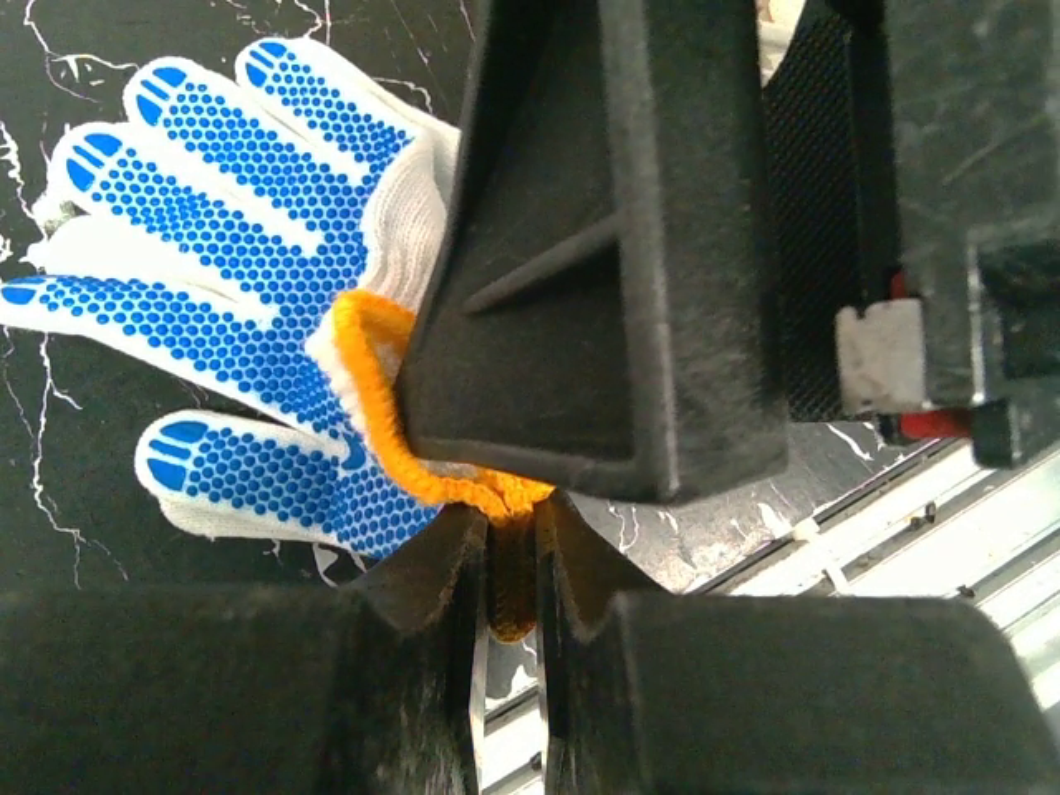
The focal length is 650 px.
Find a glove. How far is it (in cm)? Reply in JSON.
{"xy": [270, 191], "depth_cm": 20.4}
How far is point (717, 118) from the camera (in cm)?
5.7
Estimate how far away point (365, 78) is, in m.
0.217
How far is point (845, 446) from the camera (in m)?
0.228
